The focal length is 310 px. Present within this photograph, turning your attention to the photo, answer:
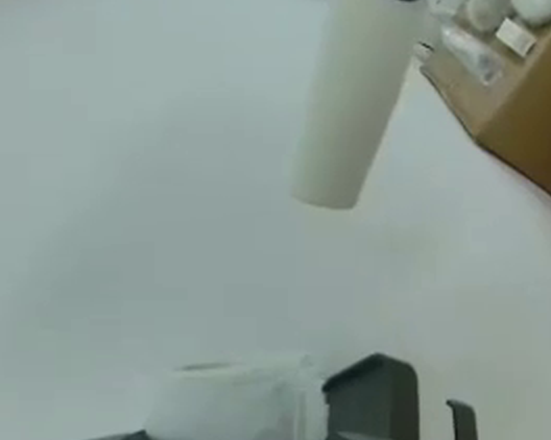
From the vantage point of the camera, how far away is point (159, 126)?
369 millimetres

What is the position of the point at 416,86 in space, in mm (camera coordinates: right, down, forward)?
(440, -425, 953)

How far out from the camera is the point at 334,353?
24.0 cm

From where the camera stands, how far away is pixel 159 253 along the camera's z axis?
247mm

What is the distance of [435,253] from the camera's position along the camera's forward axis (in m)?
0.386

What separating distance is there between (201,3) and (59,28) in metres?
0.470

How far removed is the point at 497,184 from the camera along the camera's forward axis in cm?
68.2

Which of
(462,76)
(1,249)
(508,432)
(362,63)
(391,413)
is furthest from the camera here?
(462,76)

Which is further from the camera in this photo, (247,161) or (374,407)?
(247,161)

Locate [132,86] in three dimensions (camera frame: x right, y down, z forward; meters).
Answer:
(-0.199, -0.200, 0.420)

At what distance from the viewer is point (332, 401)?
0.210 meters

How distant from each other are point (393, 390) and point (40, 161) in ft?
1.213

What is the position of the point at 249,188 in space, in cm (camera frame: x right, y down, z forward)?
(-2.8, -3.4, 33.9)

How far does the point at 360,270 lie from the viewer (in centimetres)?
31.5

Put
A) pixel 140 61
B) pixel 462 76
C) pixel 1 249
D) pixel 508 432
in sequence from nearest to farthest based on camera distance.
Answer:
pixel 1 249 < pixel 508 432 < pixel 140 61 < pixel 462 76

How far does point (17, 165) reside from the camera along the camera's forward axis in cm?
26.2

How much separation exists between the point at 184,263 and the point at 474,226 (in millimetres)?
468

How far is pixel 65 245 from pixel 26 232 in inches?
1.58

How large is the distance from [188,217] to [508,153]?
2.965 feet

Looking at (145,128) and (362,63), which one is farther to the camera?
(145,128)

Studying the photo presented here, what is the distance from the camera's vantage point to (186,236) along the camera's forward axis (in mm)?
269

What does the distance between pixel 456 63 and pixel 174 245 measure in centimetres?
114.7

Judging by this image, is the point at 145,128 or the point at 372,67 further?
the point at 145,128
